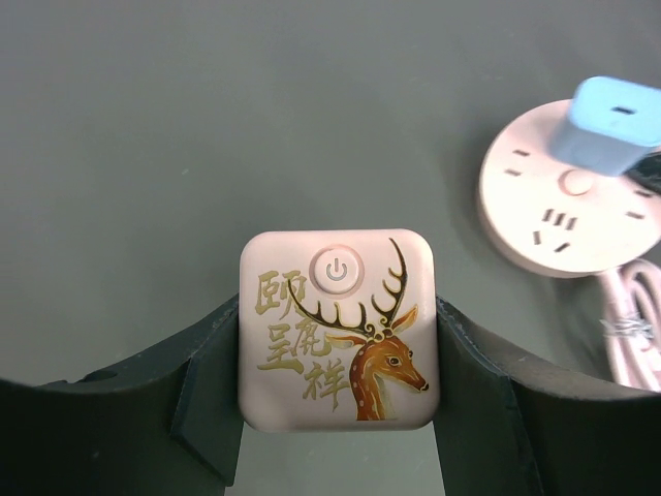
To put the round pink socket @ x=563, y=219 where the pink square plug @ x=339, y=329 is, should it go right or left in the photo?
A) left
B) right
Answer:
A) left
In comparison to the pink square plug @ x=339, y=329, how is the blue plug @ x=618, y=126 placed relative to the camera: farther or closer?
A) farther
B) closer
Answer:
A) farther
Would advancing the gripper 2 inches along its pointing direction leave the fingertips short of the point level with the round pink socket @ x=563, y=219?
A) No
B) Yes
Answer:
B) Yes
